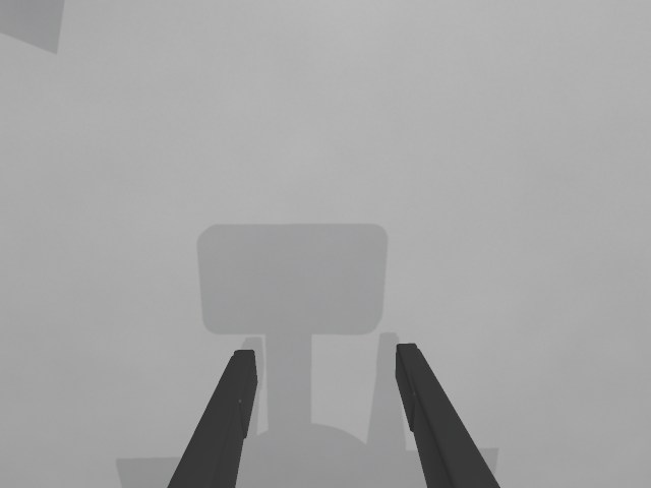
Looking at point (165, 89) and point (12, 327), the camera sits closer to point (165, 89).
The nearer to the camera, of point (263, 417) and point (556, 193), is point (556, 193).
The vector from point (12, 327) to point (556, 193) has a length of 18.6 cm.
The camera depth at point (132, 275) is 14.0 cm.
The vector from point (263, 417) to point (165, 89) has a length of 11.9 cm.
Point (225, 159) has a depth from the camera of 12.6 cm.
